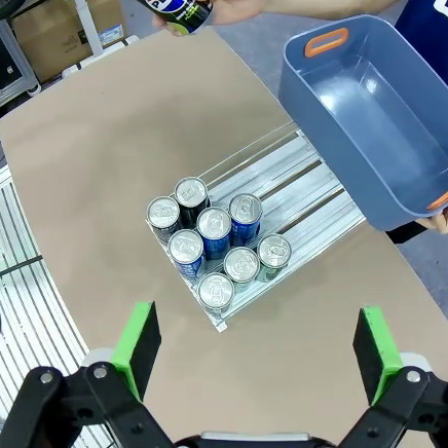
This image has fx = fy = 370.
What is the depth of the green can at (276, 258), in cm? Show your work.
Actual size: about 4.3 cm
Endpoints: (259, 258), (289, 258)
Apparent size = 289 - 259 = 30 px
Depth = focal length * actual size / apparent size = 370 * 4.3 / 30 = 53.0 cm
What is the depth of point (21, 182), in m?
0.692
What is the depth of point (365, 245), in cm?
69.7
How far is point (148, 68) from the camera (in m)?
0.809
